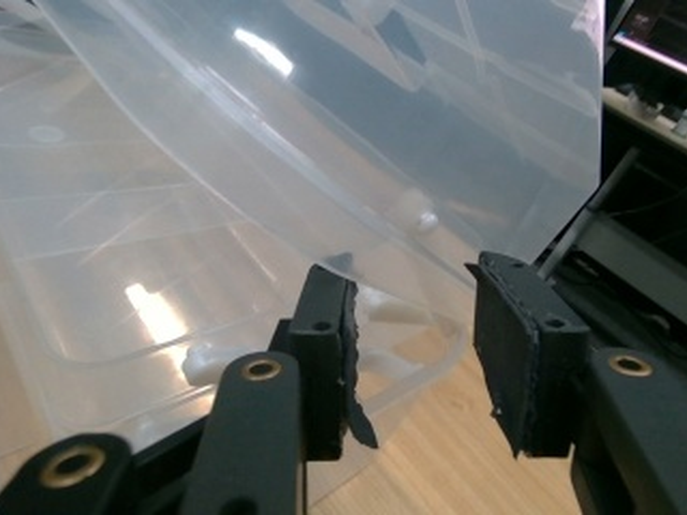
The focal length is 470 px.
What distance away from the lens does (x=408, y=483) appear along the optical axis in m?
0.261

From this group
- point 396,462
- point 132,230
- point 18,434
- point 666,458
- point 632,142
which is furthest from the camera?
point 632,142

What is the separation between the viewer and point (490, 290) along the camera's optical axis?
0.096 meters

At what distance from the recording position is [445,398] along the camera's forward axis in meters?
0.320

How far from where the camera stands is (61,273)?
29.5 centimetres

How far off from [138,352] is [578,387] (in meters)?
0.250

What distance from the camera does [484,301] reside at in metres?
0.104

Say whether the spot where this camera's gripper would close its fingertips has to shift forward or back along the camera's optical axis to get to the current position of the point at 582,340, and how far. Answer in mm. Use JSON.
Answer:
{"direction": "back", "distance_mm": 39}

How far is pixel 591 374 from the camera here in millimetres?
69

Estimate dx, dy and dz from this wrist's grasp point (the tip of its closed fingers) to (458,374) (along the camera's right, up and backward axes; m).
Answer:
(0.069, -0.080, -0.230)

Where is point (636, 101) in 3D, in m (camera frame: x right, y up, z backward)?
(0.691, 0.368, -1.047)

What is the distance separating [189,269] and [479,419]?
0.225 m

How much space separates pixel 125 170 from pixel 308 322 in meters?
0.371

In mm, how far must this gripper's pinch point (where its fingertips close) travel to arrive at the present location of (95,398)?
204

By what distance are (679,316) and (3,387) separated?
169.6 cm

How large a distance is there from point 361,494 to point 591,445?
20.7 cm

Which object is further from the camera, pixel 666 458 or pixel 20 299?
pixel 20 299

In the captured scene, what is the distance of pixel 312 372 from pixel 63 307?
0.252 m

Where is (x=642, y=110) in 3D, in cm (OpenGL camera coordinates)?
(69.5, 34.2, -102.9)

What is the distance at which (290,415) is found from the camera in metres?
0.061

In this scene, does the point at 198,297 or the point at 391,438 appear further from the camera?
the point at 198,297

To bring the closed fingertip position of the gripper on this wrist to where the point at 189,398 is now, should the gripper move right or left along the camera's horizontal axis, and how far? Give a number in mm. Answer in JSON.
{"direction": "left", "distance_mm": 100}

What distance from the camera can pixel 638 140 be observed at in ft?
3.008

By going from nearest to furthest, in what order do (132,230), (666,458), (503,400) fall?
(666,458), (503,400), (132,230)

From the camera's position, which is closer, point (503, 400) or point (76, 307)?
point (503, 400)

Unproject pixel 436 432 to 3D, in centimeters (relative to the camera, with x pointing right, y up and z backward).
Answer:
(6.0, -11.2, -29.5)

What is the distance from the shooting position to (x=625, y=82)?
4.428ft
